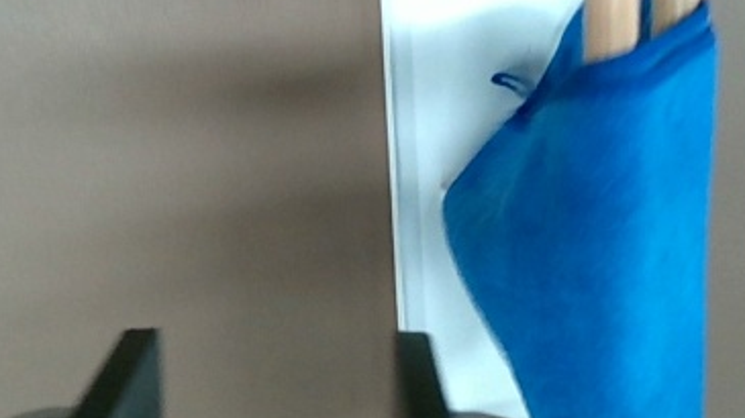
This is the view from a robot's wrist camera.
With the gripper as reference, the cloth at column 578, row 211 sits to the right.
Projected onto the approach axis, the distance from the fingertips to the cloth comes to 0.08 m.
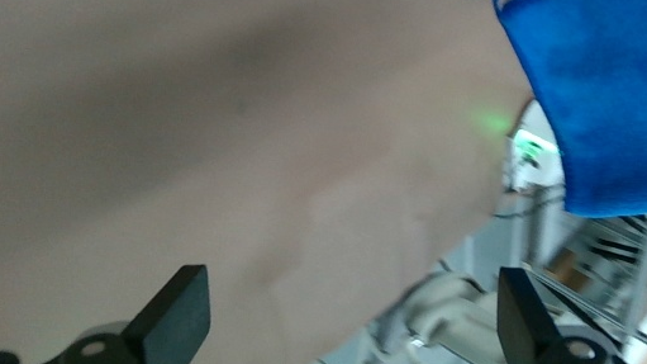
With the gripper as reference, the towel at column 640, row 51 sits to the right.
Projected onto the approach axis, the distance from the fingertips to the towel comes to 0.12 m.
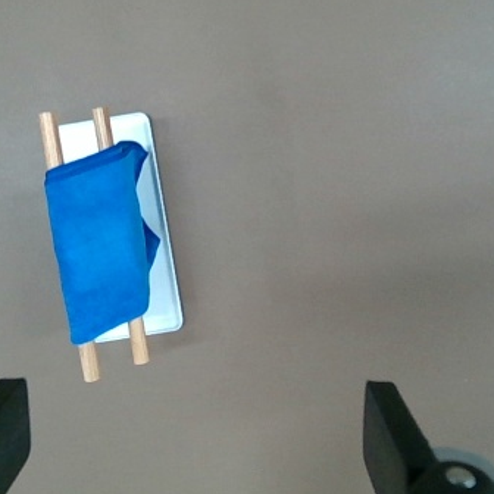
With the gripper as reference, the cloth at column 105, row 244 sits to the left.
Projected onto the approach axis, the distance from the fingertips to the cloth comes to 0.33 m.
